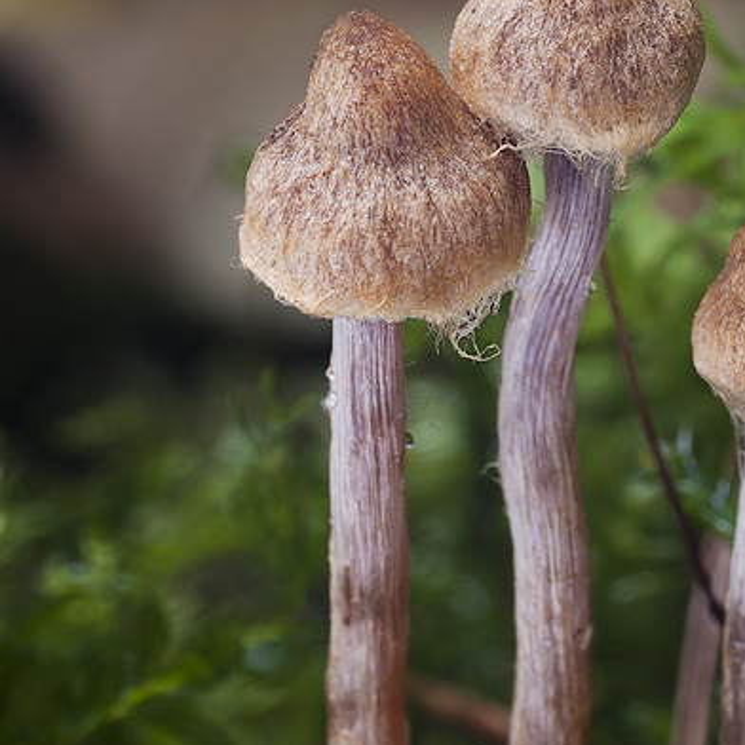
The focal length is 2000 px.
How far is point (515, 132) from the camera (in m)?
0.092
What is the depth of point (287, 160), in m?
0.091
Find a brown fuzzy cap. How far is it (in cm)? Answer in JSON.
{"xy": [382, 189], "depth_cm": 9.0}
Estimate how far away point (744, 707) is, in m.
0.103
